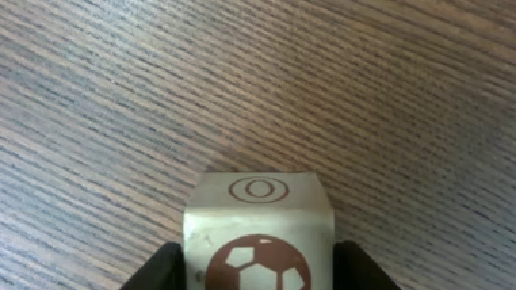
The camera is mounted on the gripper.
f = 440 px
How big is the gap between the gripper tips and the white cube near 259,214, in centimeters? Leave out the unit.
1.6
